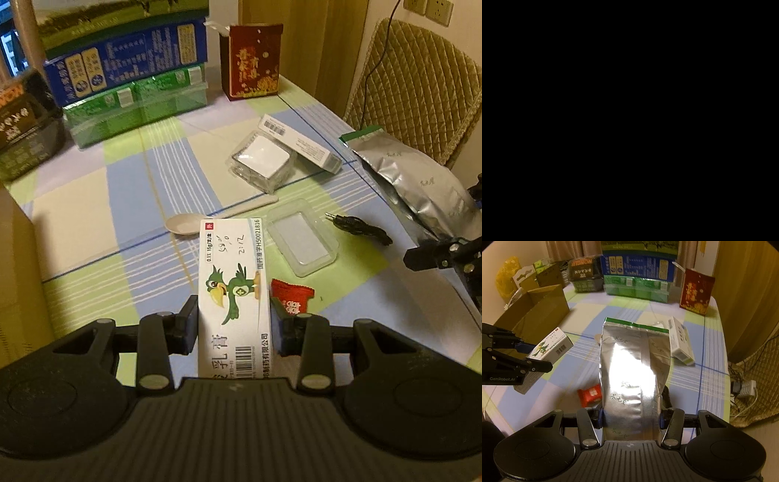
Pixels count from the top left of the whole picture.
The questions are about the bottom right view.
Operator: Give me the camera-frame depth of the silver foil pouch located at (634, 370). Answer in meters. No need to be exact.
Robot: around 0.12 m
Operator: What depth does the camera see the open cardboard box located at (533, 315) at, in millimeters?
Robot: around 315 mm
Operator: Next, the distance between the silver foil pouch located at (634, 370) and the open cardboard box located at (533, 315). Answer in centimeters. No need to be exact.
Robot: around 39 cm
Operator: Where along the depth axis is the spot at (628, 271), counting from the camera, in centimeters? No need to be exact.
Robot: around 42 cm
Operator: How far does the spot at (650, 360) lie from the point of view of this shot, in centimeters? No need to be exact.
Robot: around 12 cm
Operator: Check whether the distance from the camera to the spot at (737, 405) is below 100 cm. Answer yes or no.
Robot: yes
